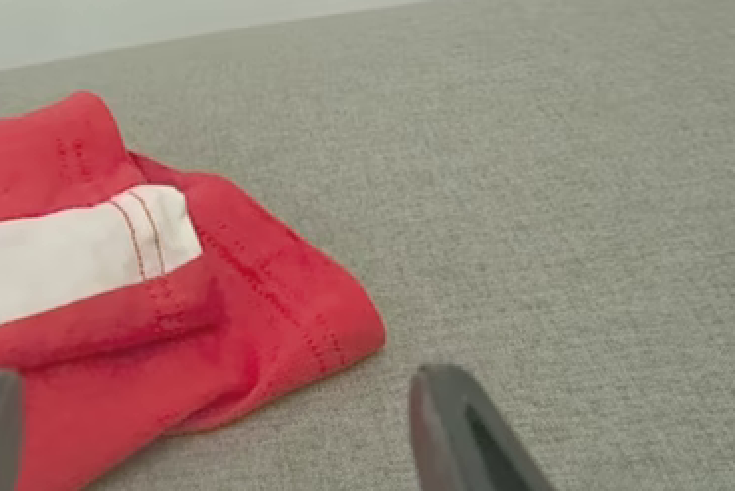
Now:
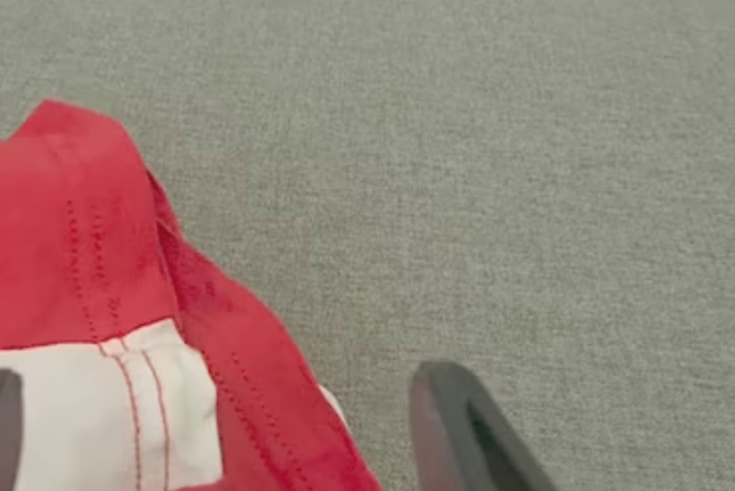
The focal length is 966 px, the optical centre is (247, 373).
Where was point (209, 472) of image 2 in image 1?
[192, 251]
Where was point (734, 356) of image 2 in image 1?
[585, 163]
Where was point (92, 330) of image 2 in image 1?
[87, 200]
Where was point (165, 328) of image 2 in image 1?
[140, 187]
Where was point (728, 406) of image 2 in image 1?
[587, 190]
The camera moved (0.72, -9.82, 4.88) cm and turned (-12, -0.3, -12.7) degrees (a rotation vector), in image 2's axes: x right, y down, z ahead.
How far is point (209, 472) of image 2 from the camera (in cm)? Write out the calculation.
In image 1: (192, 251)
Lens distortion: small
Corrected for the turn = (192, 251) rotated by (12, 0.3, 12.7) degrees = (247, 29)
Shift in y = 29 - 472 = -443 px
Pixels from centre = 29 - 373 = -344 px
Depth = (focal length · move down - pixels from centre · move ahead) / shift = (966 · (-9.82) - (-344) · 4.88) / (-443) = (-9486.12 - (-1678.72)) / (-443) = -7807.4 / (-443) = 17.6 cm
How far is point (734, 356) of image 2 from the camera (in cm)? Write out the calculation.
In image 1: (585, 163)
Lens distortion: small
Corrected for the turn = (585, 163) rotated by (12, 0.3, 12.7) degrees = (676, 27)
Shift in y = 27 - 356 = -329 px
Pixels from centre = 27 - 373 = -346 px
Depth = (focal length · move down - pixels from centre · move ahead) / shift = (966 · (-9.82) - (-346) · 4.88) / (-329) = (-9486.12 - (-1688.48)) / (-329) = -7797.64 / (-329) = 23.7 cm
